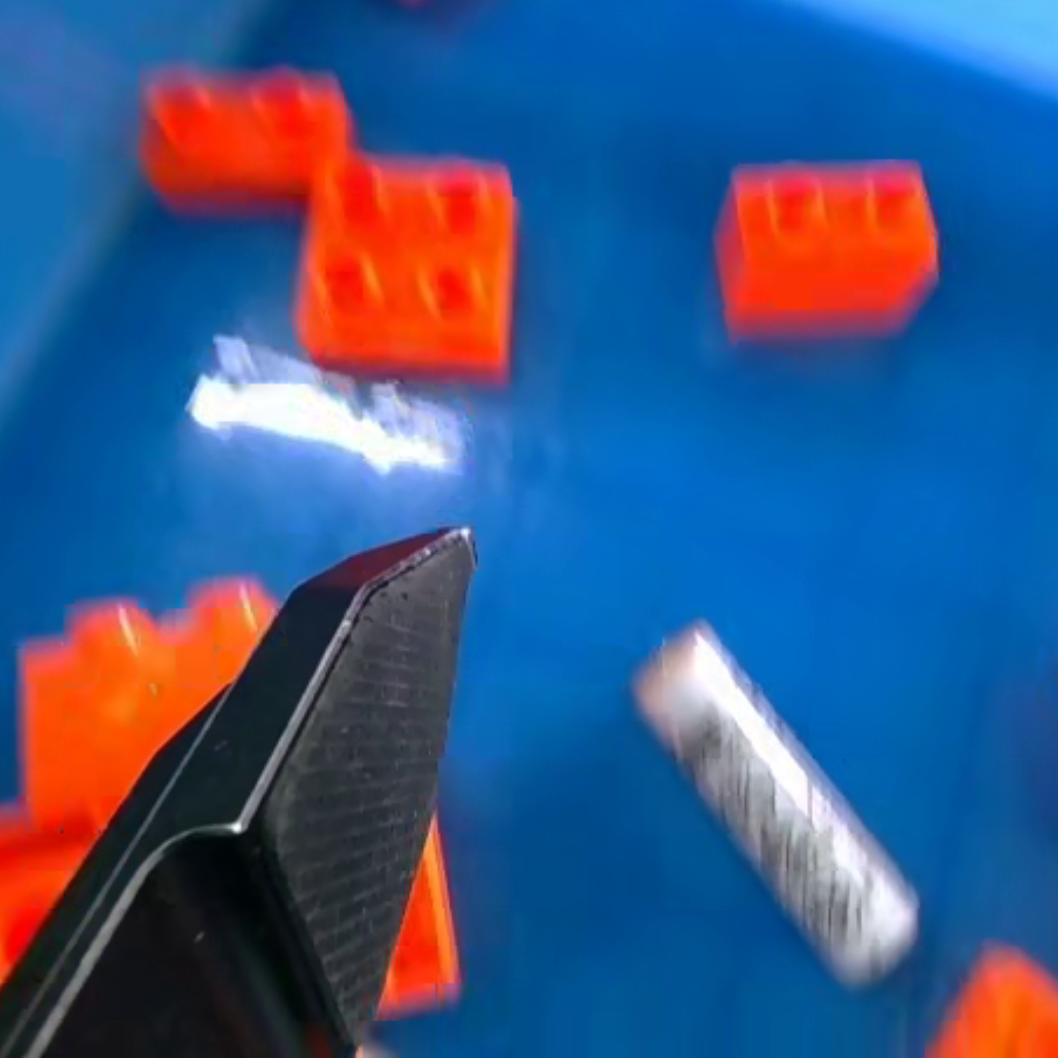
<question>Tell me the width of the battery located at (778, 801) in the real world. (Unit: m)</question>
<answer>0.017 m</answer>
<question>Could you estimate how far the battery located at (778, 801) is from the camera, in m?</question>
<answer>0.140 m</answer>
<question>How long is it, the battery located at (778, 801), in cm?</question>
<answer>5.9 cm</answer>
